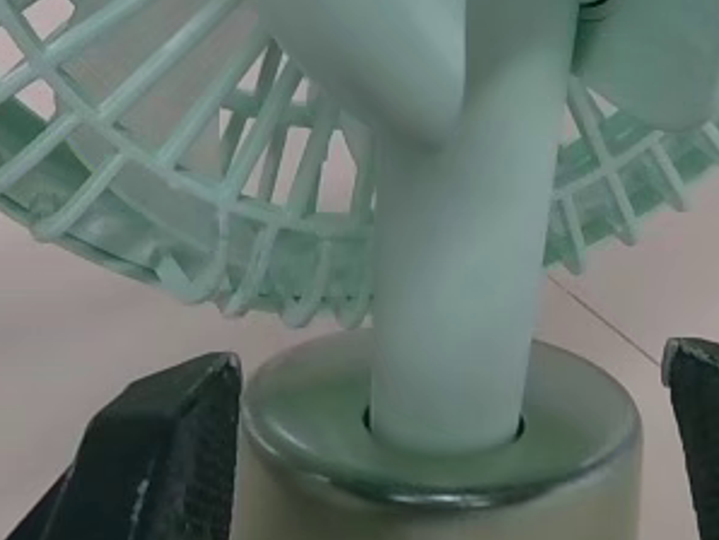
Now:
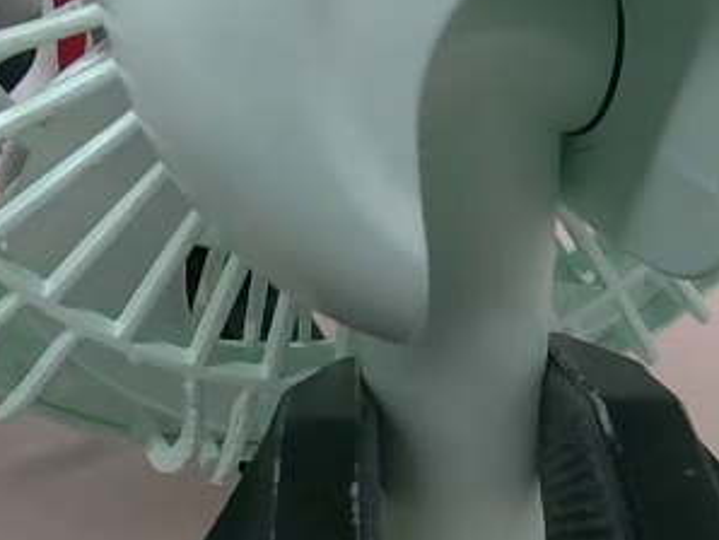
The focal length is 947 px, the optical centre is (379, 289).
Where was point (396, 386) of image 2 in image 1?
moved
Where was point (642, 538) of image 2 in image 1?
on the gripper
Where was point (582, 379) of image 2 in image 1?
on the gripper
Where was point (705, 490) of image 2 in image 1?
on the gripper
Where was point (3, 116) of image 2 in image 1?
moved
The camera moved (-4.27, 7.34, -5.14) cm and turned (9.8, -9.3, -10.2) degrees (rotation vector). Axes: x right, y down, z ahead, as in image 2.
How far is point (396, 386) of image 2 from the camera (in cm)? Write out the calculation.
In image 1: it moved, so can't triangulate
Estimated depth ≈ 8.2 cm
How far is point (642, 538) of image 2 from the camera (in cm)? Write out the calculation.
In image 1: it moves with the camera, so can't triangulate
Estimated depth ≈ 6.4 cm
